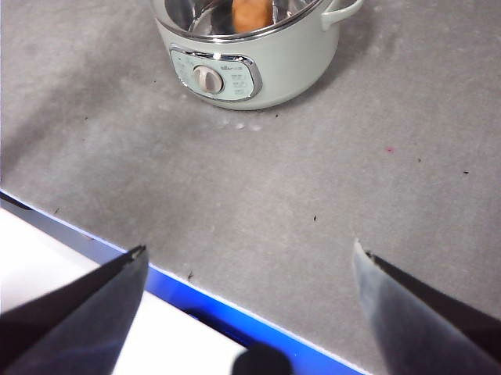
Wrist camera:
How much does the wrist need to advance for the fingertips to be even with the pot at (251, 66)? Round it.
32 cm
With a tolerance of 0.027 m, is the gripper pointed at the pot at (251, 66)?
no
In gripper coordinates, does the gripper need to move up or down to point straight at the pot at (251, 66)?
up
